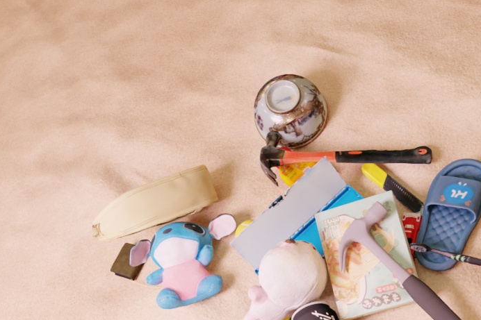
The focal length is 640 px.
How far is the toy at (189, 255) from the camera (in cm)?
125.2
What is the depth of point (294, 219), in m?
1.103
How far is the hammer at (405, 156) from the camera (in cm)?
122.2
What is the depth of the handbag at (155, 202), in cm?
129.2
